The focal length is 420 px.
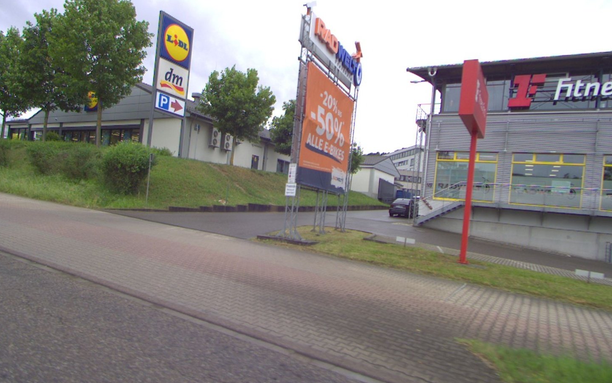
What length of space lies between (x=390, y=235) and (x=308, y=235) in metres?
6.29

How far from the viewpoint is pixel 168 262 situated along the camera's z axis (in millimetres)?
8216

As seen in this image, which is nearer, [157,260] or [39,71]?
[157,260]

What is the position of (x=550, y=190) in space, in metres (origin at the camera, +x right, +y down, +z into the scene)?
(13.35, -0.02, 23.98)

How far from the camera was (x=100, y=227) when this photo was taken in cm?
1195

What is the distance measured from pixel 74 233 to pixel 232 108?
19.8 meters

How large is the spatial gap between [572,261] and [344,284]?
54.8ft

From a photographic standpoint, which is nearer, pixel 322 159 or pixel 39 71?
pixel 322 159

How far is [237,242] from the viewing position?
40.9 ft

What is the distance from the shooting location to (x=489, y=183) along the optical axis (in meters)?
25.4

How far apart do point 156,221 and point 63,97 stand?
78.0ft

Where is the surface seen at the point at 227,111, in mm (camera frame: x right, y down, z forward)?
(-5676, -5490, 29520)

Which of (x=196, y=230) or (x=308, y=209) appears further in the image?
(x=308, y=209)

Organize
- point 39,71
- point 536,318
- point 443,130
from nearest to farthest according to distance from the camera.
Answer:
point 536,318, point 443,130, point 39,71

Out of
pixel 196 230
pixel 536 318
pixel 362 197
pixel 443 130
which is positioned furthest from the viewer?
pixel 362 197

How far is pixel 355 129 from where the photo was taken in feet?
60.5

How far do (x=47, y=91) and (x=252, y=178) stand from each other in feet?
54.8

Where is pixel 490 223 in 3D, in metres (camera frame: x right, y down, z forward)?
(10.66, 1.78, 25.05)

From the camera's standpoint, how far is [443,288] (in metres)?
8.98

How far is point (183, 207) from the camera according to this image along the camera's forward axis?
20.2m

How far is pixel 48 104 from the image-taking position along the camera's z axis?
31345mm

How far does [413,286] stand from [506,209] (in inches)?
725

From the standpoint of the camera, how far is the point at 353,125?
18171mm
